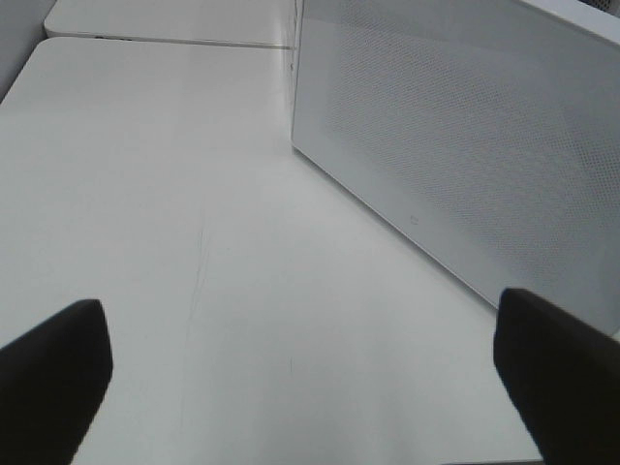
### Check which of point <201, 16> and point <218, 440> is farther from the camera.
point <201, 16>

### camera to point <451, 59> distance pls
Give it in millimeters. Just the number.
340

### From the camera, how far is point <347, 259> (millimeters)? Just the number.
454

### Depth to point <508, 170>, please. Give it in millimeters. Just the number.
344

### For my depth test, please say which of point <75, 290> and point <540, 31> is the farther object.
point <75, 290>

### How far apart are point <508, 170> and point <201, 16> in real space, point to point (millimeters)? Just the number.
581

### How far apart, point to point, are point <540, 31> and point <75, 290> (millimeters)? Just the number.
399

